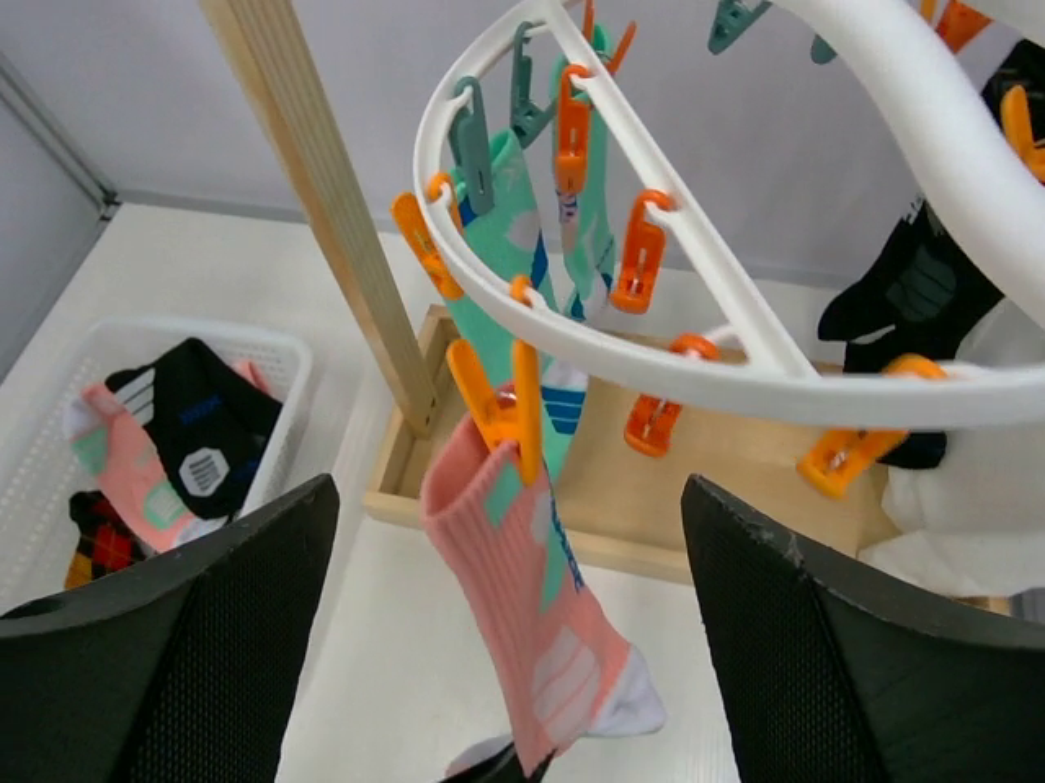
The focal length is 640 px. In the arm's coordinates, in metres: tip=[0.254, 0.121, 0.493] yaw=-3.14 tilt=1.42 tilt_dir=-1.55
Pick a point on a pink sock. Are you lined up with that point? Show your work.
Pink sock: at (572, 676)
Going straight down, the gripper lands at: (535, 617)
Error right in the picture: about 0.015 m
Error up in the picture: about -0.015 m
Picture right, in the arm's axes = (cos(yaw), sin(yaw)) = (cos(-3.14), sin(-3.14)) = (-1.000, -0.002)
Picture up, in the arm's axes = (-sin(yaw), cos(yaw)) = (0.002, -1.000)
Move = error right * picture right + error up * picture up = 0.015 * (-1.000, -0.002) + (-0.015) * (0.002, -1.000) = (-0.015, 0.015) m
Goal = tip + move = (0.254, 0.121) + (-0.015, 0.015) = (0.239, 0.136) m
Length of the move = sqrt((-0.015)^2 + 0.015^2) = 0.021 m
Lined up (within 0.02 m)? 0.021 >= 0.02, so no
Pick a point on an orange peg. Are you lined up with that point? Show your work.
Orange peg: at (647, 240)
Going straight down, the gripper lands at: (535, 617)
Error right in the picture: about 0.046 m
Error up in the picture: about 0.106 m
Picture right, in the arm's axes = (cos(yaw), sin(yaw)) = (cos(-3.14), sin(-3.14)) = (-1.000, -0.002)
Picture up, in the arm's axes = (-sin(yaw), cos(yaw)) = (0.002, -1.000)
Move = error right * picture right + error up * picture up = 0.046 * (-1.000, -0.002) + 0.106 * (0.002, -1.000) = (-0.046, -0.106) m
Goal = tip + move = (0.254, 0.121) + (-0.046, -0.106) = (0.208, 0.015) m
Length of the move = sqrt((-0.046)^2 + (-0.106)^2) = 0.116 m
Lined up (within 0.02 m)? 0.116 >= 0.02, so no
